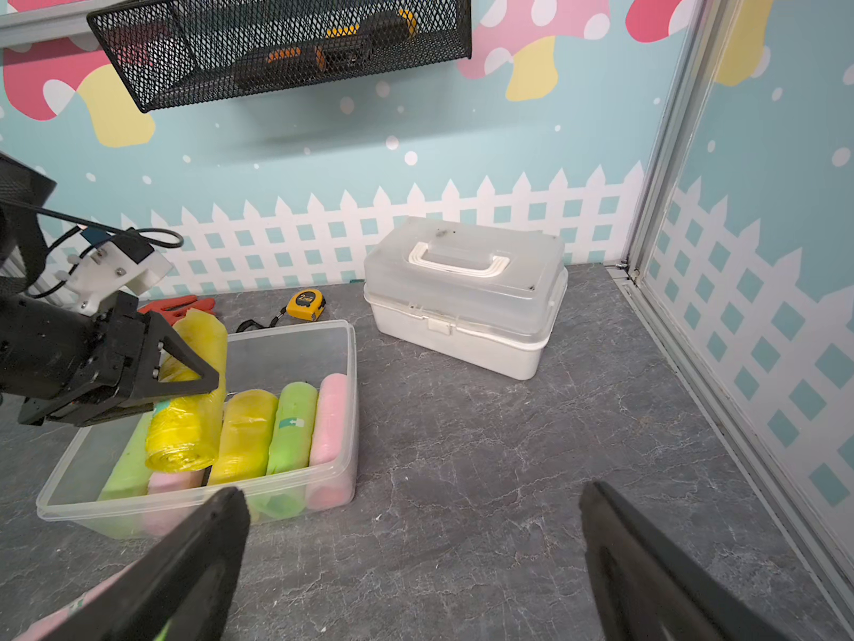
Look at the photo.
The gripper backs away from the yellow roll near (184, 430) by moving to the right.
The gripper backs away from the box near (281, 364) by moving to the right.
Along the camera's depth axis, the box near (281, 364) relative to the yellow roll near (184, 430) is farther.
